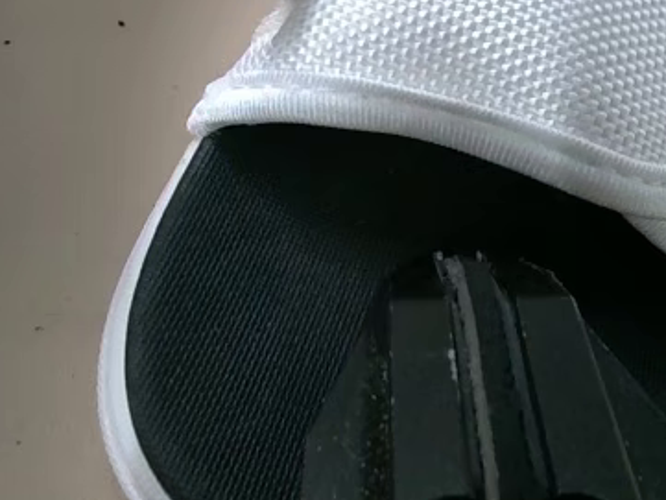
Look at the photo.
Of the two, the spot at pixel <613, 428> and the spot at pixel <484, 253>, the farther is the spot at pixel <484, 253>.
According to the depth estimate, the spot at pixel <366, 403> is 0.066 metres from the camera.
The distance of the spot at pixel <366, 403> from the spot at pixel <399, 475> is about 0.011 metres.
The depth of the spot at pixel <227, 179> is 0.097 metres.
